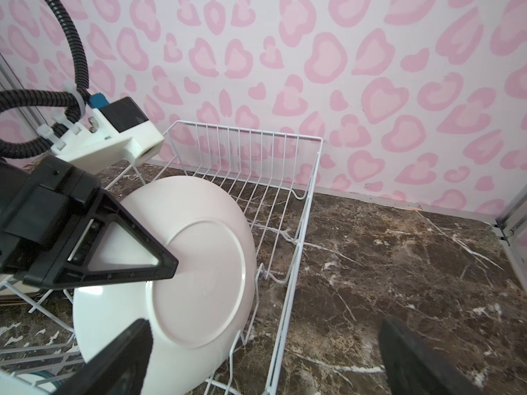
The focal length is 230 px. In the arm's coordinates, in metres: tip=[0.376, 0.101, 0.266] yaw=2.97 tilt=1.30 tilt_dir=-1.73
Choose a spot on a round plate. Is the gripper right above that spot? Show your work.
Round plate: pixel (198, 277)
Spot straight below the gripper: below the image
Error right in the image ~ -0.068 m
Error up in the image ~ 0.081 m
Image right, in the arm's axes = (cos(yaw), sin(yaw)) = (cos(2.97), sin(2.97)) = (-0.985, 0.171)
Image up, in the arm's axes = (-sin(yaw), cos(yaw)) = (-0.171, -0.985)
Move = error right * image right + error up * image up = -0.068 * (-0.985, 0.171) + 0.081 * (-0.171, -0.985) = (0.053, -0.091) m
Goal = tip + move = (0.376, 0.101) + (0.053, -0.091) = (0.429, 0.010) m
Distance to move = sqrt(0.053**2 + (-0.091)**2) = 0.105 m
Lined up (within 0.02 m)? 0.105 >= 0.02, so no
